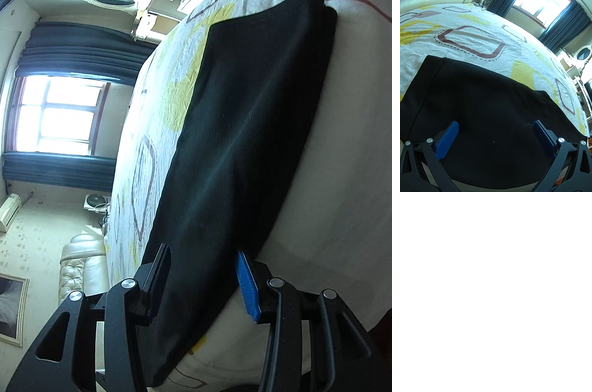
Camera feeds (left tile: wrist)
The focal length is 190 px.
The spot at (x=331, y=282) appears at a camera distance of 0.070 m.
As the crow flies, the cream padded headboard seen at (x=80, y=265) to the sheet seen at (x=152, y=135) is 1.753 m.
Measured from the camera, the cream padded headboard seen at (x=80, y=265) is 1.511 m away.
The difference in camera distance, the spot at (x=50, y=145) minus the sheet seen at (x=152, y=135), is 2.024 m.
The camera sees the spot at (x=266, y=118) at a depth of 0.101 m.
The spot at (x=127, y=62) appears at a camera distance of 2.202 m.
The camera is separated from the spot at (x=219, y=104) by 0.148 m.
